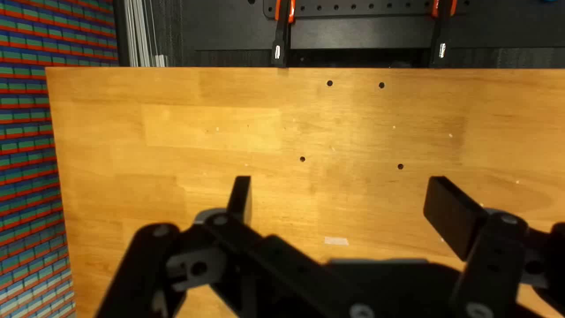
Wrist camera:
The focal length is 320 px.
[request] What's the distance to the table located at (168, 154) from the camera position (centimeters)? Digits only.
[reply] 62.3
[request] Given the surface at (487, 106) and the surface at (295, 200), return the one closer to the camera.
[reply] surface at (487, 106)
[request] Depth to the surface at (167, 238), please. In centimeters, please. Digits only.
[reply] 10.2
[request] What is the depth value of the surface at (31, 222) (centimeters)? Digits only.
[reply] 68.8
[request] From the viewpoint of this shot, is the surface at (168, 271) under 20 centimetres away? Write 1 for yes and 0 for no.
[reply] 1
